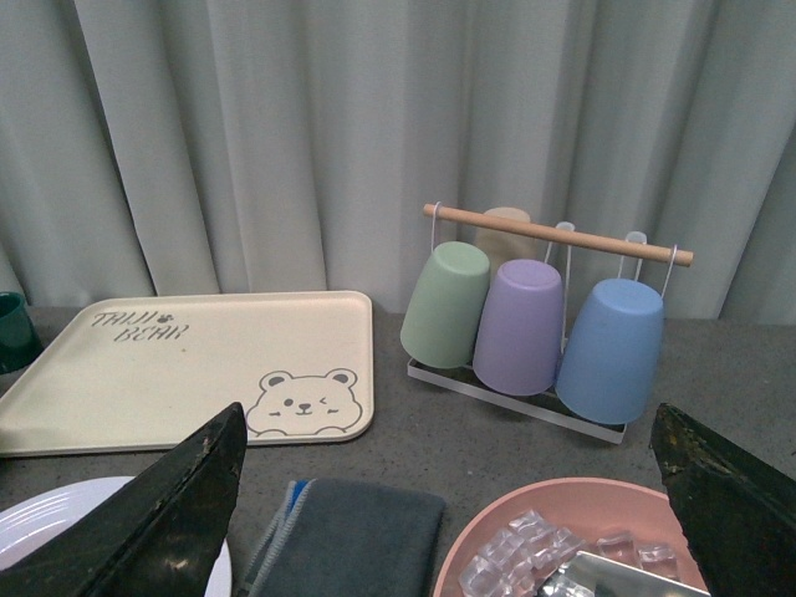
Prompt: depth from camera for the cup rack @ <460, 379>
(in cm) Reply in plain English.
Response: The cup rack @ <460, 379> sits 52.0 centimeters from the camera.

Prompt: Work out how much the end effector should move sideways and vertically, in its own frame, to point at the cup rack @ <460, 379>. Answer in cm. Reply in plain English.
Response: To center the cup rack @ <460, 379> on the tool axis, the gripper moves 5.6 centimeters right and 25.9 centimeters down.

